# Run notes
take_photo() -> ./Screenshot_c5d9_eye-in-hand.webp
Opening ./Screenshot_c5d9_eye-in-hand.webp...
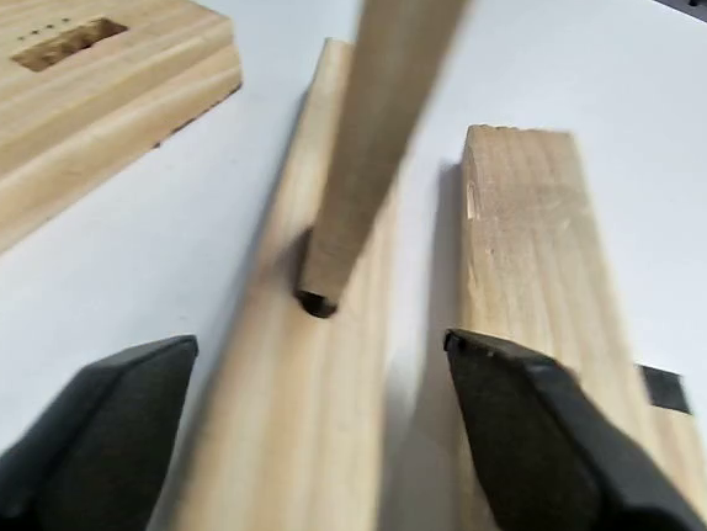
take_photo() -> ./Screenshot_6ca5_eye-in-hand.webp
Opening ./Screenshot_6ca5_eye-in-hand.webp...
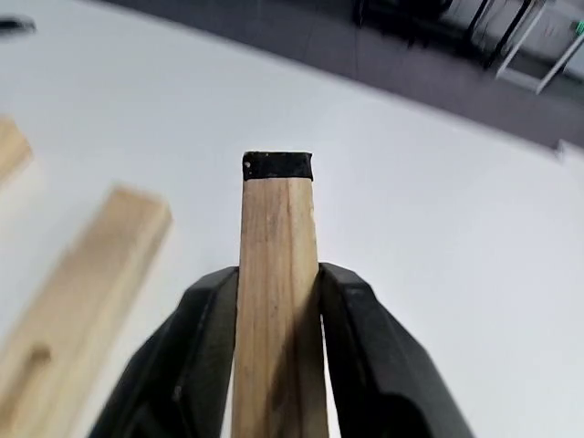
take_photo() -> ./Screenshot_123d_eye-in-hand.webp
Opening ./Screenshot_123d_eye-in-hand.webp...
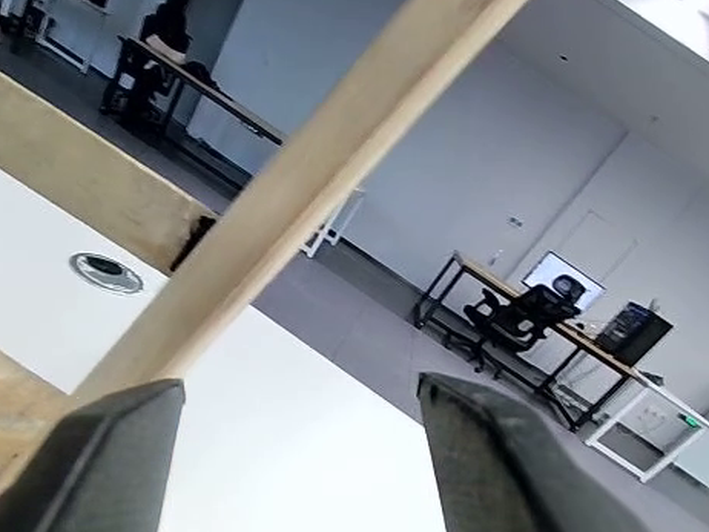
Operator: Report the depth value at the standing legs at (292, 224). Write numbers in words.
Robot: Twelve centimetres
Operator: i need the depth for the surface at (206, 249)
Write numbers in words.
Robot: Thirteen centimetres
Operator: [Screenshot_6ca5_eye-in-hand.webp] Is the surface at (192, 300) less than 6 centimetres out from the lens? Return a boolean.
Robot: False
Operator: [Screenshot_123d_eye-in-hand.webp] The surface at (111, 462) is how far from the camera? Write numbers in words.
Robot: Six centimetres
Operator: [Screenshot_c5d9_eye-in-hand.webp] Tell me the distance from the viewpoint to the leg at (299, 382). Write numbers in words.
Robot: Nine centimetres
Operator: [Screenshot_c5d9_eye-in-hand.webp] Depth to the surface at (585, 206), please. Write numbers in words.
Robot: Fifteen centimetres
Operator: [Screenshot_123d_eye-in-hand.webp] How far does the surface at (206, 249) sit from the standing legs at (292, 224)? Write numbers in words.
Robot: Three centimetres
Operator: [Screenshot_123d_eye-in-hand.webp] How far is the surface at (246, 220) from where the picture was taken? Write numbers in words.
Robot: Thirteen centimetres
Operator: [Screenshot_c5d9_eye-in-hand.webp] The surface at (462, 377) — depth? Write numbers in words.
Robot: Nine centimetres
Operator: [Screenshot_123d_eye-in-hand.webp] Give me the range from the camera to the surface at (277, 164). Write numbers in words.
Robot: Thirteen centimetres
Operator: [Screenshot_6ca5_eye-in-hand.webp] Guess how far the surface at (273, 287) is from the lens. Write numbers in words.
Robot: Nine centimetres
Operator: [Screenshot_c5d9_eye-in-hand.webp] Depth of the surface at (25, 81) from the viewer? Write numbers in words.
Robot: Fourteen centimetres
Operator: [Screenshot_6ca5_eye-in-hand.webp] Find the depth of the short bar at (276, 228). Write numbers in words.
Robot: Ten centimetres
